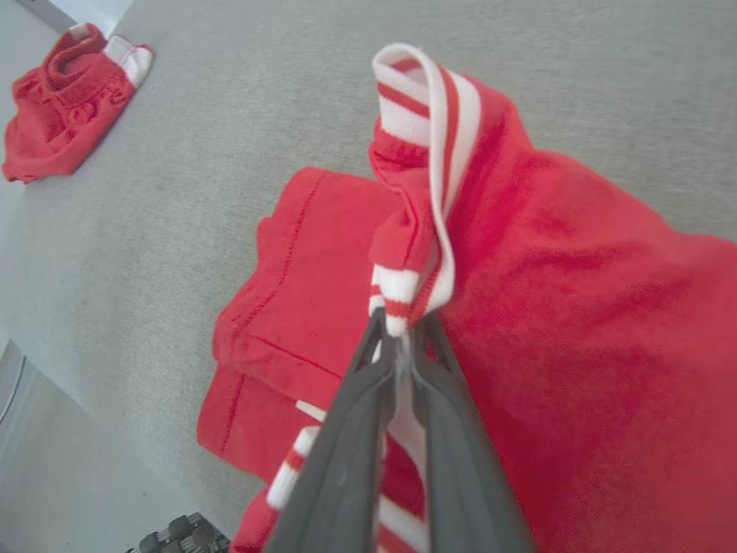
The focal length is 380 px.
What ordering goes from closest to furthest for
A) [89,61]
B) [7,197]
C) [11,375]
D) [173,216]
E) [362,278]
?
[362,278], [173,216], [89,61], [7,197], [11,375]

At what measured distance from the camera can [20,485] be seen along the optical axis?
1075mm

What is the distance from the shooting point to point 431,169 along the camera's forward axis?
4.19 inches

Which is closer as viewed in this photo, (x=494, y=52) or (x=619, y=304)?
(x=619, y=304)

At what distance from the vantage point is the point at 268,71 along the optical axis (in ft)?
0.920

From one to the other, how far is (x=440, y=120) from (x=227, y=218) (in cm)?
18.2

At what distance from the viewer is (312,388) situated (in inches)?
6.80

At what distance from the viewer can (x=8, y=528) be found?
1.102 meters

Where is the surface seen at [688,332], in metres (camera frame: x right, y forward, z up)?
(0.102, 0.106, -0.017)

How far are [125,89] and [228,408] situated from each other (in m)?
0.322

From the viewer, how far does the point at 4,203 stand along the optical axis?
90.8cm

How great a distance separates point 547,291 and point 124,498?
1.153 metres

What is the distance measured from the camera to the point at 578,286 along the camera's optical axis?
0.115 meters

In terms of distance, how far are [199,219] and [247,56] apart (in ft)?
0.432

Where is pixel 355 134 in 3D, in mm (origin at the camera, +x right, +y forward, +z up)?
(-6, 219, 79)

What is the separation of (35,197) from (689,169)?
0.566 m

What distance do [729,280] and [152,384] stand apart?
307 millimetres

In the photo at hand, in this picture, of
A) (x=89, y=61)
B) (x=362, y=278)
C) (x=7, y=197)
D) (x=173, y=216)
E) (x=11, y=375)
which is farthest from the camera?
(x=11, y=375)

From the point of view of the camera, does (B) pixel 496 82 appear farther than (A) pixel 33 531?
No

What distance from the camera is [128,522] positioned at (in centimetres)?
88.7

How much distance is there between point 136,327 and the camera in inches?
11.01

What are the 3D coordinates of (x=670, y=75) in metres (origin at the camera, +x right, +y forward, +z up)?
(0.127, 0.147, 0.086)

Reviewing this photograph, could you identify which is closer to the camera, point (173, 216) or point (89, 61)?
point (173, 216)
